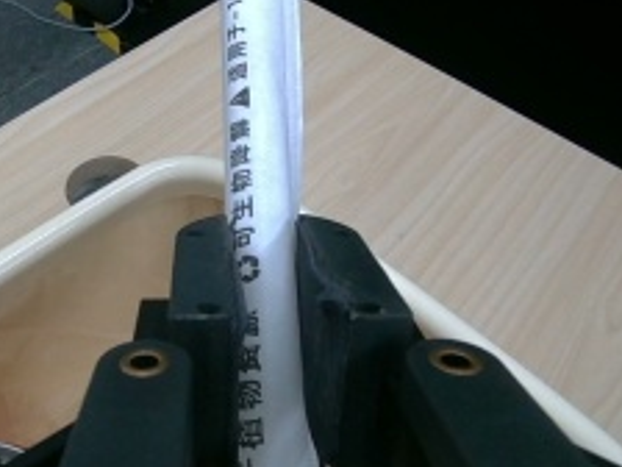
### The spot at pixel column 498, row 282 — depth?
About 0.357 m

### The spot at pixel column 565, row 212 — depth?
About 0.397 m

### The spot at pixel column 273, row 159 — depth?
About 0.110 m

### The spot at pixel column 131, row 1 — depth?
About 1.414 m

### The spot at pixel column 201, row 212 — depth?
About 0.179 m

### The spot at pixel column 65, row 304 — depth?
About 0.162 m

